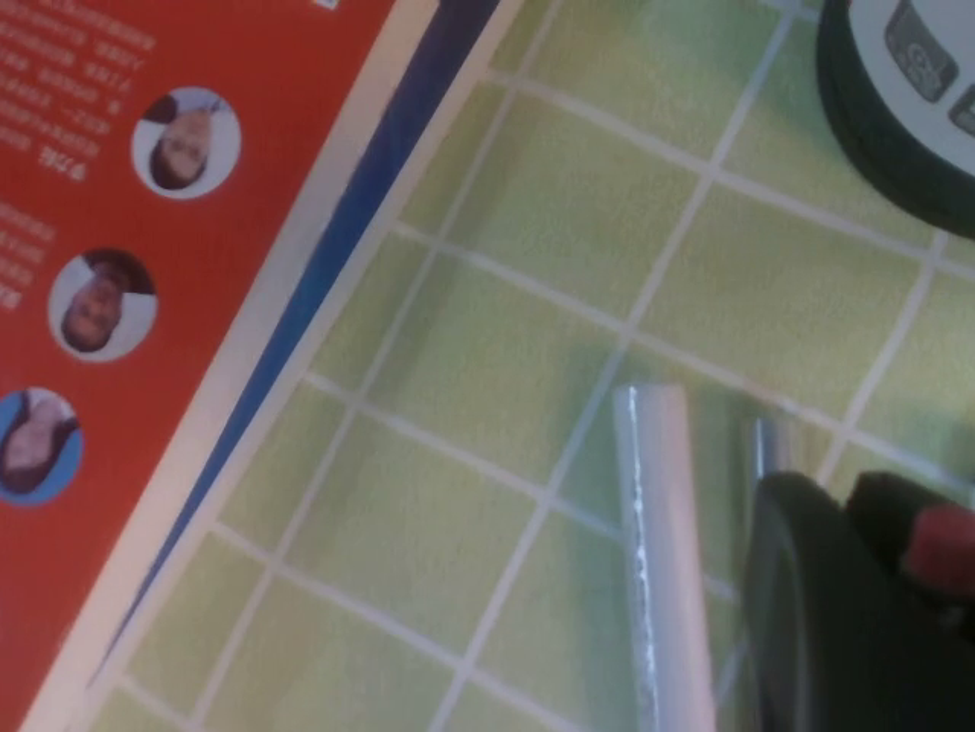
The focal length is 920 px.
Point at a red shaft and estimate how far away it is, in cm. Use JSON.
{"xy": [945, 543], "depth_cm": 9.1}
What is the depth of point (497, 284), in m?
0.20
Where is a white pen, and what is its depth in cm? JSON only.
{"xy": [658, 537], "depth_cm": 18.2}
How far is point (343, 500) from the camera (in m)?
0.21
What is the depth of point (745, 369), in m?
0.19
